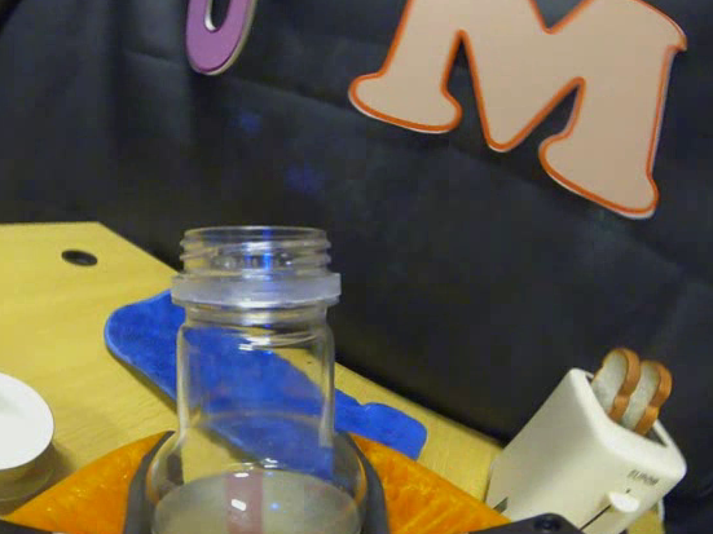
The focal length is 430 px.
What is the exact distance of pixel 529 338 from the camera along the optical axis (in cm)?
45.4

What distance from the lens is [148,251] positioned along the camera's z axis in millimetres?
658

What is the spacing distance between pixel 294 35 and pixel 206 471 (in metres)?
0.549

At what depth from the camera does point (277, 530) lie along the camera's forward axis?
7.9 cm

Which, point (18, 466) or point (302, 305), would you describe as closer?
point (302, 305)

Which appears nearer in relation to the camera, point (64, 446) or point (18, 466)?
point (18, 466)

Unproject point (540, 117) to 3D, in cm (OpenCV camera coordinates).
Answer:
(20.7, -17.8, 39.0)

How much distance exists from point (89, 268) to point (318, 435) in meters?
0.616

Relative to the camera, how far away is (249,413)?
0.308 feet

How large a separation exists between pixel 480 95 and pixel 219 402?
1.424 feet

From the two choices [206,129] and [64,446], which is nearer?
[64,446]

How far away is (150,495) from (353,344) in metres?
0.463

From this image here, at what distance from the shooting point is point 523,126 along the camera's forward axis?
15.73 inches

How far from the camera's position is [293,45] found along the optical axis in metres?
0.463

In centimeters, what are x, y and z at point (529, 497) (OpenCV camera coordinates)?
(16.4, 22.0, 28.5)

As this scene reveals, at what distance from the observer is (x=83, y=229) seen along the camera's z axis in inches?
26.87

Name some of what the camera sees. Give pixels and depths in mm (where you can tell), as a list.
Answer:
- clear water bottle [254,409]
- white toaster [585,466]: 251 mm

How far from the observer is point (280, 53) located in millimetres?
472
